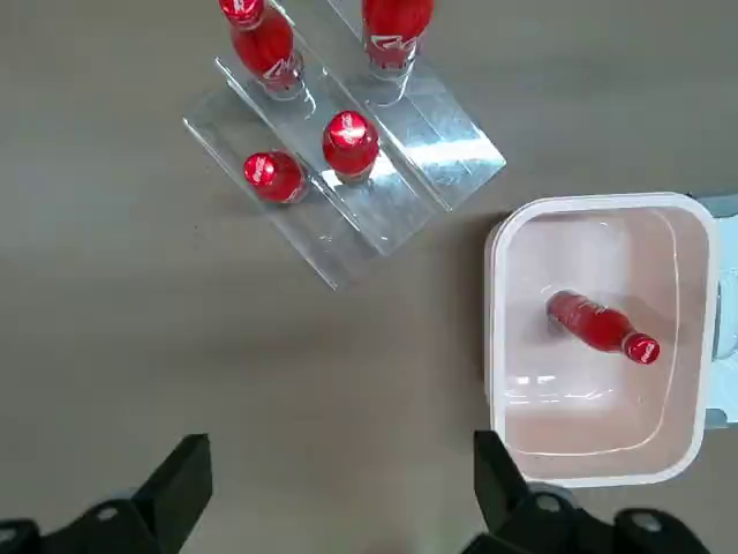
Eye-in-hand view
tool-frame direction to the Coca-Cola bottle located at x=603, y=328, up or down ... down
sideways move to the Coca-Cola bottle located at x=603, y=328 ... 26.6 cm right
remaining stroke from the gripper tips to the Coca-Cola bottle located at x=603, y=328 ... 33.5 cm
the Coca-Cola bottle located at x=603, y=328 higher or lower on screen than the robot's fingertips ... higher
